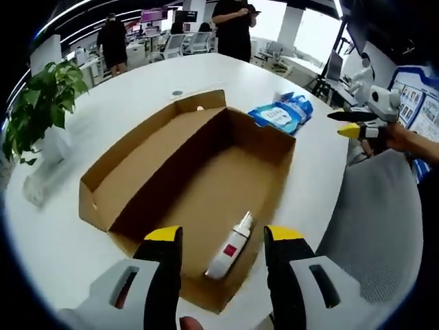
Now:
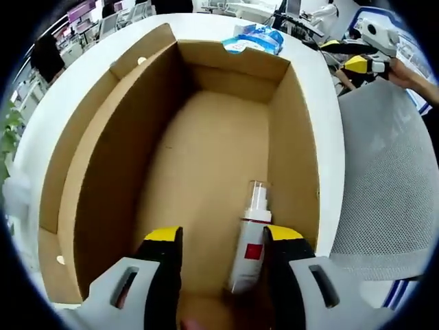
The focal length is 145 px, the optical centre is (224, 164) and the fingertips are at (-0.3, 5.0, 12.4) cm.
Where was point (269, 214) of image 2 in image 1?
[249, 232]
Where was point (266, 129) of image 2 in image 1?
[269, 183]
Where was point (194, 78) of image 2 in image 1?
[232, 135]
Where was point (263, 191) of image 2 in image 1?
[250, 218]
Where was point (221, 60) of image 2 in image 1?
[251, 129]
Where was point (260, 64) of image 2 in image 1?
[275, 138]
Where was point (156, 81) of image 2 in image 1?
[207, 133]
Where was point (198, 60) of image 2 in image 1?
[238, 124]
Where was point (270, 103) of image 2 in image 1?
[278, 166]
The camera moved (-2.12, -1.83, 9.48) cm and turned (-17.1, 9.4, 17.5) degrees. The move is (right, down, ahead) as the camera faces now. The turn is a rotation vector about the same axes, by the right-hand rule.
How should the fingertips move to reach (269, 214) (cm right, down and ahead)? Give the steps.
Match in image 1: (249, 232)
Lens distortion: too large to triangulate
Depth by eye ≈ 13.0 cm
Right of the camera ≈ 4.4 cm
Down from the camera ≈ 4.8 cm
From the fingertips = (right, down, depth) − fingertips = (4.4, 4.8, 13.0) − (-0.3, 5.0, 12.4) = (4.7, -0.2, 0.6) cm
Would closing now pinch that exact spot? maybe
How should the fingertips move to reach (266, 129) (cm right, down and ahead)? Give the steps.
Match in image 1: (269, 183)
Lens distortion: small
Corrected for the turn = (269, 183) rotated by (17.1, -9.4, -17.5) degrees = (242, 129)
Disparity in x = 242 − 266 = -24 px
Pixels from centre = 242 − 224 = 18 px
Depth = (focal length × move right − pixels from centre × move ahead) ÷ disparity = (145 × (-2.12) − 18 × 9.48) ÷ (-24) = (-307.4 − 170.64) ÷ (-24) = -478.04 ÷ (-24) = 19.9 cm
Right of the camera ≈ 6.0 cm
Down from the camera ≈ -4.9 cm
From the fingertips = (right, down, depth) − fingertips = (6.0, -4.9, 19.9) − (-0.3, 5.0, 12.4) = (6.3, -9.9, 7.5) cm
Would closing now pinch that exact spot? no
